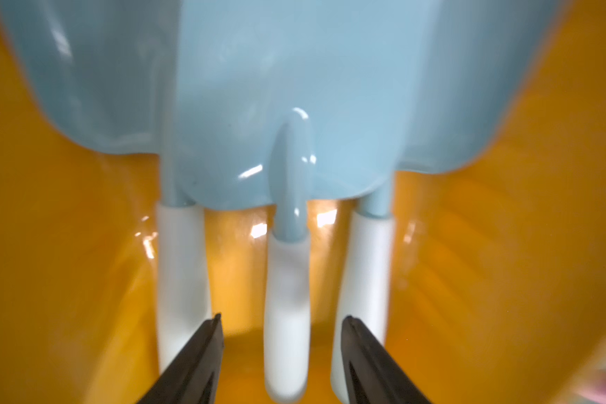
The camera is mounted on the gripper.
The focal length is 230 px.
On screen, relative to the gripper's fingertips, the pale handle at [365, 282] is higher.
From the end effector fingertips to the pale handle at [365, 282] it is 0.041 m.
